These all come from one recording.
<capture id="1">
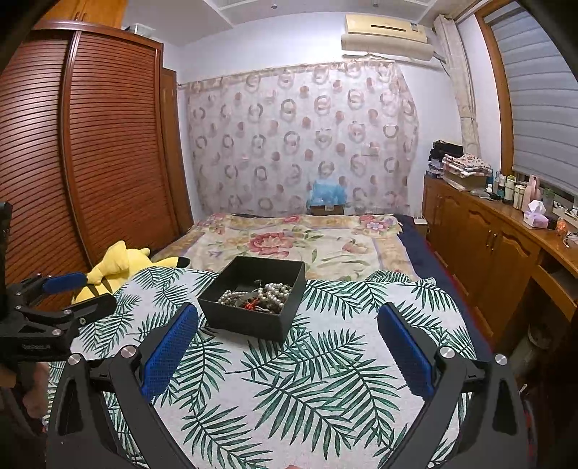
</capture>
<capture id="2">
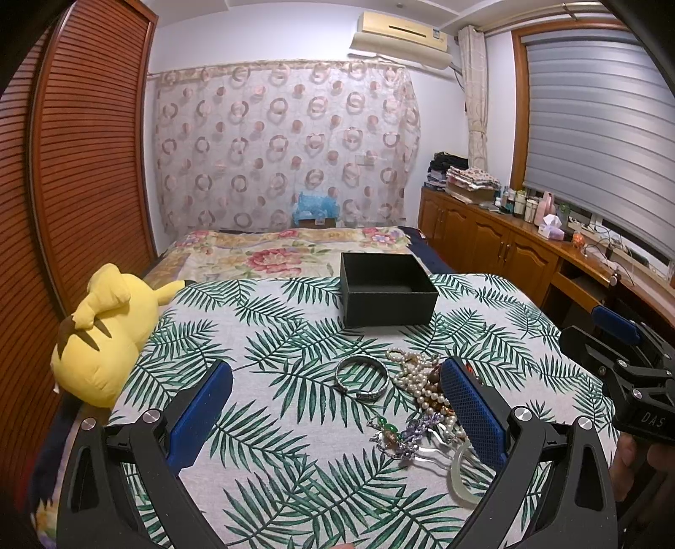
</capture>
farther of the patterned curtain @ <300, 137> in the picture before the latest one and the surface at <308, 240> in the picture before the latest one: patterned curtain @ <300, 137> in the picture before the latest one
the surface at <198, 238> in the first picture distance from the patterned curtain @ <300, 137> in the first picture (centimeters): 134
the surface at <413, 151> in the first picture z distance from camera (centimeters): 175
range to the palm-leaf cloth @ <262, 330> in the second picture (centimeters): 35
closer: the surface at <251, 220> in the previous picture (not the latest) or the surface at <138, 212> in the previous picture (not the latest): surface at <138, 212> in the previous picture (not the latest)
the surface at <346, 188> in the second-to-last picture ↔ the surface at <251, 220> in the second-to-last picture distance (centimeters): 103
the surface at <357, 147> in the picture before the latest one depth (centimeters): 187
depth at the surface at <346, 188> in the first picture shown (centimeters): 206
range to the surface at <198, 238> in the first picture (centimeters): 127
